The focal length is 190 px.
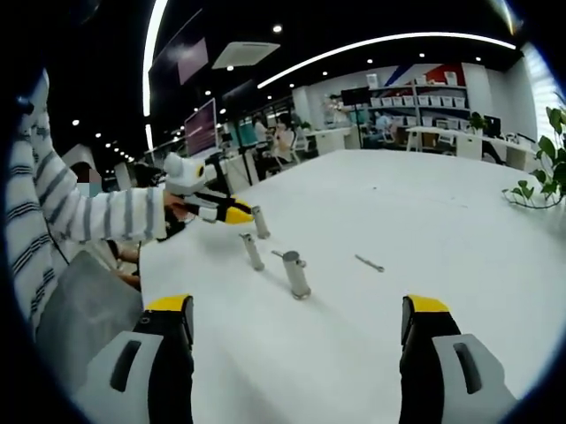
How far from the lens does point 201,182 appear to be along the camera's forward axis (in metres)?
0.335

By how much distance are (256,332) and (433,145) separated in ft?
17.110

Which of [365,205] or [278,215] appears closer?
[365,205]

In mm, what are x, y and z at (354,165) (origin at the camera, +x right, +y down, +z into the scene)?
(257, -208, 726)

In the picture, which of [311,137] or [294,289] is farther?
[311,137]

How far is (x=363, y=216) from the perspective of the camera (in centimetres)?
35.8

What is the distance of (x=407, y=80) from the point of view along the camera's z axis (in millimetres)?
3350

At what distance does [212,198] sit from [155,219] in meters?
0.129

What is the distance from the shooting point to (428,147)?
3.592 metres

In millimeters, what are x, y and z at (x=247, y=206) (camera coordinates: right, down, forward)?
(-90, -19, 368)

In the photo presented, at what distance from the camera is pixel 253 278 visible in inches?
10.54

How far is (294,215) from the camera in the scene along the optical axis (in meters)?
0.434

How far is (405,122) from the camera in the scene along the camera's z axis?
3.857 m

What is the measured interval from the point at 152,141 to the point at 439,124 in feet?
24.790

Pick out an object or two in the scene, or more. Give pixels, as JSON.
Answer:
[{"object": "loose thin wire cotter pin", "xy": [369, 262]}]

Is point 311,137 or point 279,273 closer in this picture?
point 279,273

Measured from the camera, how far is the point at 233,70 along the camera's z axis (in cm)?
322.5

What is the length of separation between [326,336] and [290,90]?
6631mm
